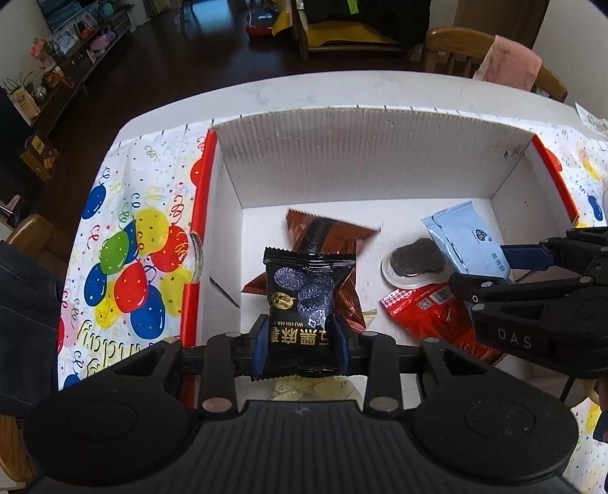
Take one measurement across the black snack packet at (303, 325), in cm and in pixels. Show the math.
Physical size ≈ 6.6 cm
Edge pixels: (300, 373), (310, 254)
Size in pixels = √((310 − 300)² + (373 − 254)²) = 119 px
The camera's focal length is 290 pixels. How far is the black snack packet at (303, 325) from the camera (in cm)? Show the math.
Distance = focal length × physical size / size in pixels = 290 × 6.6 / 119 = 16.1 cm
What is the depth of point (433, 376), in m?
0.073
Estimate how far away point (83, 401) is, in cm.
4.8
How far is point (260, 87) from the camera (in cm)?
36.5
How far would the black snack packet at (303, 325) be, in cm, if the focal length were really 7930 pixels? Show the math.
Distance = focal length × physical size / size in pixels = 7930 × 6.6 / 119 = 439.8 cm
